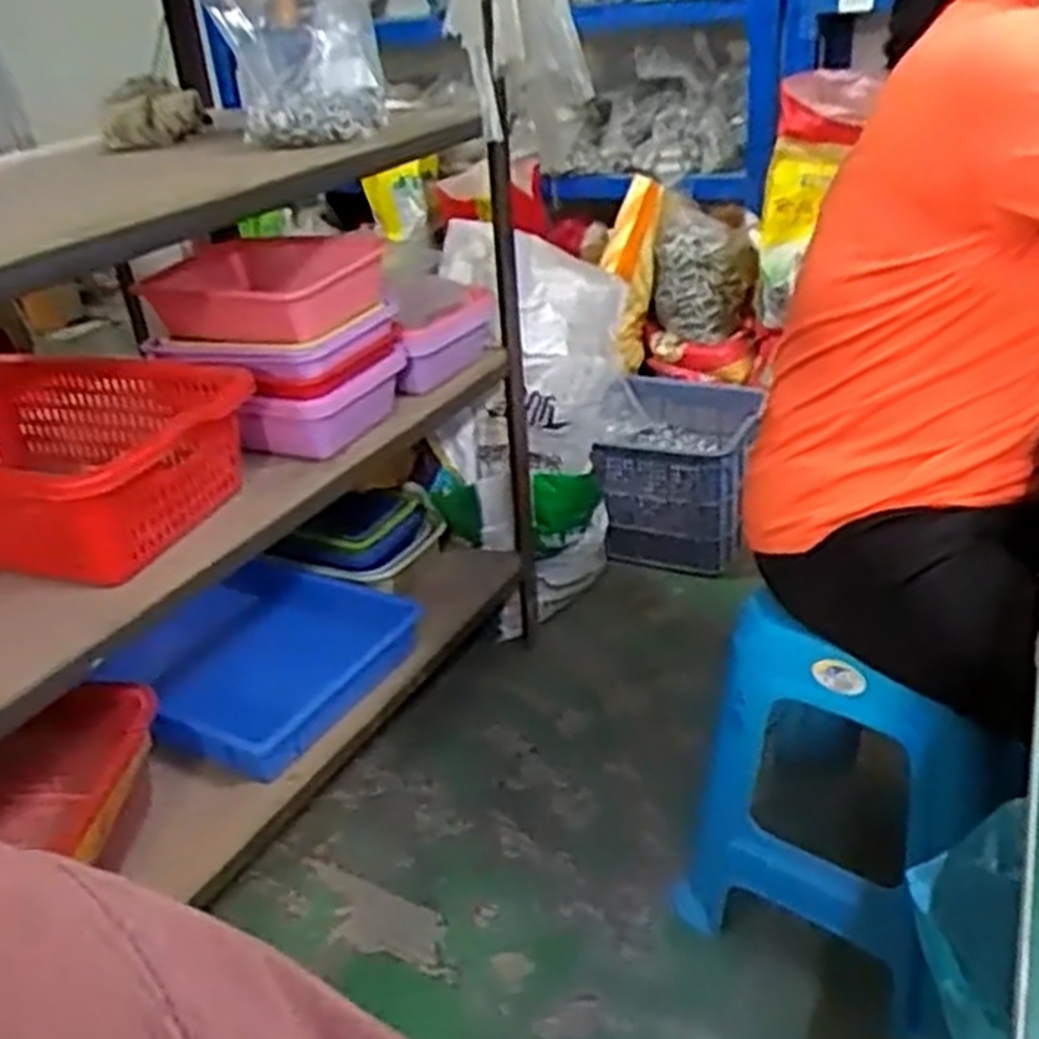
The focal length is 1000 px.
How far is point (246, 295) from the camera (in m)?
1.265
